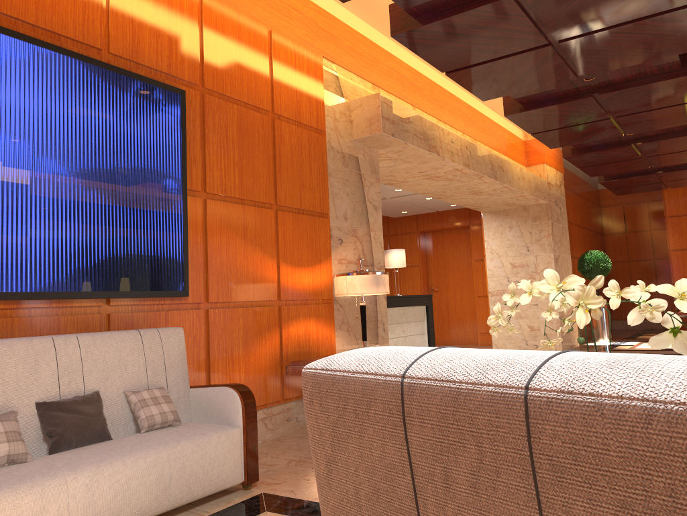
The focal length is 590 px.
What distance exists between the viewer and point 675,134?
895 cm

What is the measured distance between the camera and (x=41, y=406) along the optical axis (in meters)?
2.86

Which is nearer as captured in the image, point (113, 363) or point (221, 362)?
point (113, 363)

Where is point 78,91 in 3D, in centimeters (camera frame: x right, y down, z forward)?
(-157, -84, 351)

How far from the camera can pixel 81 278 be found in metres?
3.40

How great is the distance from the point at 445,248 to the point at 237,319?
10063mm

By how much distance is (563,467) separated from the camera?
1.47ft

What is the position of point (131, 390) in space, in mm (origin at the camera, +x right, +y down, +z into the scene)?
(-1174, 860, 3286)

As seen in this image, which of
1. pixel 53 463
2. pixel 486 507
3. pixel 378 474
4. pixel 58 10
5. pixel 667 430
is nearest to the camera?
pixel 667 430

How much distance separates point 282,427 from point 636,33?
15.0 feet

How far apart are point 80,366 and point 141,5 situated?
244 centimetres

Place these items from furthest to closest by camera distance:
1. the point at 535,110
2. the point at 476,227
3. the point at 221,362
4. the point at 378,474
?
the point at 476,227, the point at 535,110, the point at 221,362, the point at 378,474

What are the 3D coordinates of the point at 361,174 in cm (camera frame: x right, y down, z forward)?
(20, -63, 629)

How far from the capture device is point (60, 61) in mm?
3440

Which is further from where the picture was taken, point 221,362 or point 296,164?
point 296,164

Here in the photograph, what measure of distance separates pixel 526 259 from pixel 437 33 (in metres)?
7.06

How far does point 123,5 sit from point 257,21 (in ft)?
4.62

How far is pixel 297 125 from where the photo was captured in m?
5.40

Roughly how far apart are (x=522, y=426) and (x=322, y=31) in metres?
5.87

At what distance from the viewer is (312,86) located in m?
5.63

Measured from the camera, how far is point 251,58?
4.94 meters

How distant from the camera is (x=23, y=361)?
2.86 meters

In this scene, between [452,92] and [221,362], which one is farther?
[452,92]
